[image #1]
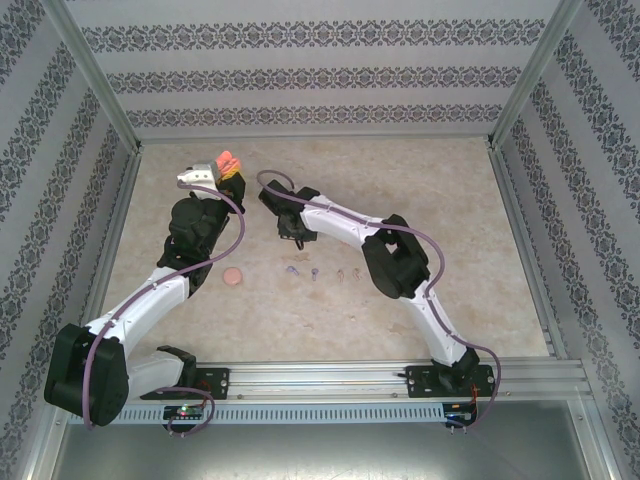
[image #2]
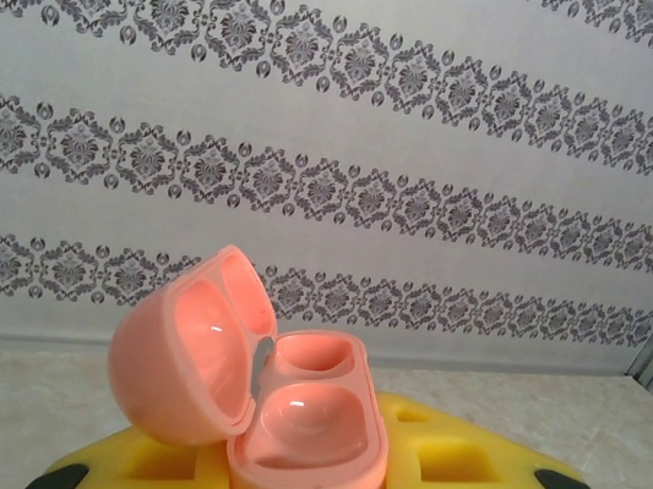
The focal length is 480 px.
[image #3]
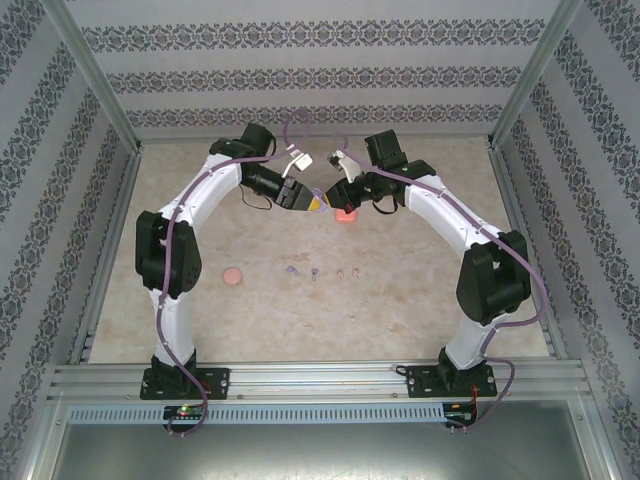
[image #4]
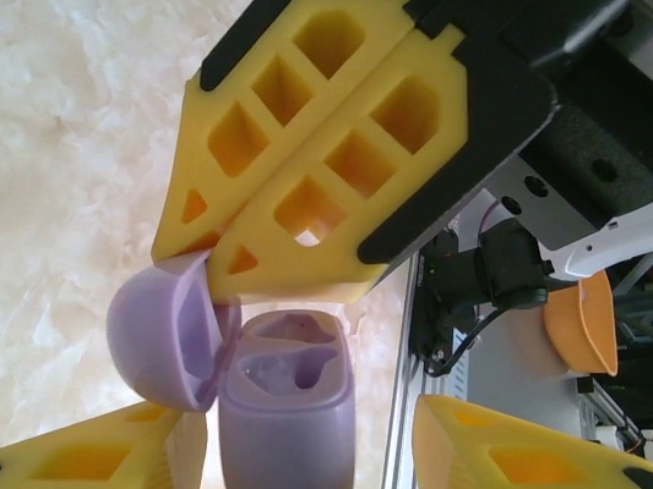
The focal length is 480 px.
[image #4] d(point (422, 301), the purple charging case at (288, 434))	482 millimeters
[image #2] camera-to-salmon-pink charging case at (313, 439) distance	70 millimeters
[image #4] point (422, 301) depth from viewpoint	533 millimeters
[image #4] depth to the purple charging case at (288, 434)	64 millimeters
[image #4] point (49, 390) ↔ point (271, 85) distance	229 millimeters
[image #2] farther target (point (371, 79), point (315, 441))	point (371, 79)
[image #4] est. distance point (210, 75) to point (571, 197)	86 millimeters
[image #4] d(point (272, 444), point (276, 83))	62 millimeters
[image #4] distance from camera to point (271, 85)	89 millimeters
